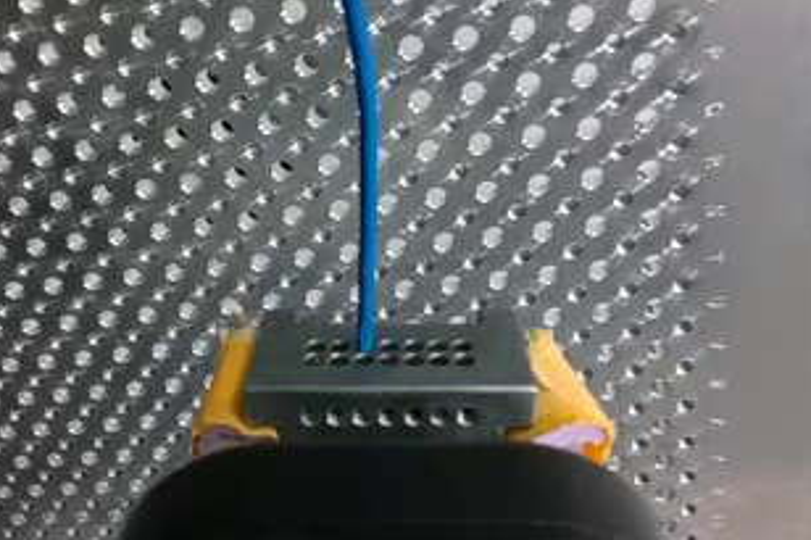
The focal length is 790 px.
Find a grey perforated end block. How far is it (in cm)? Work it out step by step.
Pixel: (443, 383)
Endpoints: (248, 378), (530, 374)
Span in the image = sqrt((530 - 248)^2 + (378 - 374)^2) = 282 px
Actual span ≈ 4.0 cm
Distance from the camera = focal length * actual span / span in the image = 790 * 4.0 / 282 = 11.2 cm
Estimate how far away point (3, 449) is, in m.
0.42
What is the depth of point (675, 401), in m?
0.34
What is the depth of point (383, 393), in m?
0.11
